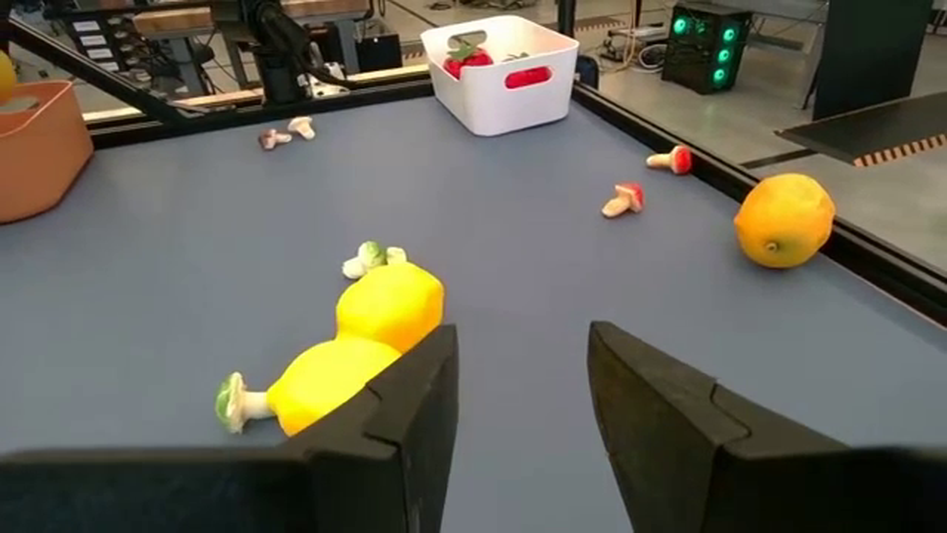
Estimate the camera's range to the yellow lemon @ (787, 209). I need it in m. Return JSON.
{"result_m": 0.303}
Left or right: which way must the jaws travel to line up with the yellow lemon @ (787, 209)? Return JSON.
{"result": "right"}
